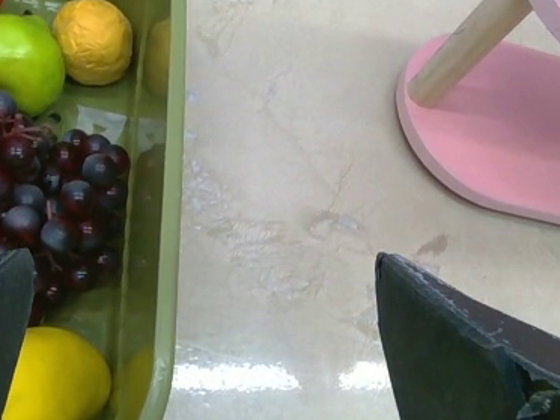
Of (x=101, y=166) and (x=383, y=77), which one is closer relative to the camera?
(x=101, y=166)

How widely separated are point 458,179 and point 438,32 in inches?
7.34

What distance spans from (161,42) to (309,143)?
0.206 m

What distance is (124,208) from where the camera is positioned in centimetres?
36.2

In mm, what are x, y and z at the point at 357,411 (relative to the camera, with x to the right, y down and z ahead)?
(53, 138, 420)

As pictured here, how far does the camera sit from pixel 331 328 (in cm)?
43.7

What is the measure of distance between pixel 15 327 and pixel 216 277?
29.1 cm

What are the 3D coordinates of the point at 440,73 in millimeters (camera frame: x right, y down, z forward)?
(127, -110, 472)

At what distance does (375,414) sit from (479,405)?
13.86 inches

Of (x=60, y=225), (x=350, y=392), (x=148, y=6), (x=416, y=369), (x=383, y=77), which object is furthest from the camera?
(x=383, y=77)

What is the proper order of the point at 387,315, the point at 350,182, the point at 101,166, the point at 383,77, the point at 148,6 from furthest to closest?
the point at 383,77 > the point at 350,182 > the point at 148,6 > the point at 101,166 > the point at 387,315

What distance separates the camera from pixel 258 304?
427mm

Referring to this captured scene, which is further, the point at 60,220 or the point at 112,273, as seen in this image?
the point at 112,273

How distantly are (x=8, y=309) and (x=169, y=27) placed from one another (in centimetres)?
20.1

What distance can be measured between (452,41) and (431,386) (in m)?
0.389

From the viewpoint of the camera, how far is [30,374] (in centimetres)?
26.7

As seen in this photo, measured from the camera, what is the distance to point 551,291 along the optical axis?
0.510 metres

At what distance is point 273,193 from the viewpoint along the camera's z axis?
466mm

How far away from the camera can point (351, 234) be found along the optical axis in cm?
47.3

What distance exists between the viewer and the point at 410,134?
504 millimetres

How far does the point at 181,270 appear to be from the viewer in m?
0.418

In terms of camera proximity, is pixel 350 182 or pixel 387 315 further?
pixel 350 182

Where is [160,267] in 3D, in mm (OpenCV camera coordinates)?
(-50, 23, 241)
